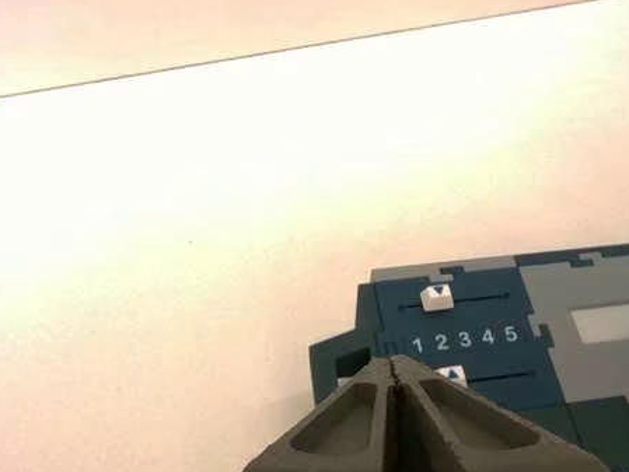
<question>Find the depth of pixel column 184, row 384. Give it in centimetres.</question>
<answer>45.0 cm</answer>
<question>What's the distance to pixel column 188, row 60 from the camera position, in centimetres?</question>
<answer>67.0 cm</answer>
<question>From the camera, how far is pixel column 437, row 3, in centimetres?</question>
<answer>69.6 cm</answer>
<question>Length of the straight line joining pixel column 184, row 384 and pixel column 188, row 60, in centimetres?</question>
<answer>37.1 cm</answer>
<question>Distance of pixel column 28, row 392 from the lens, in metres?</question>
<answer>0.449 m</answer>
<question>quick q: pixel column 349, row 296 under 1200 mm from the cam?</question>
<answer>yes</answer>
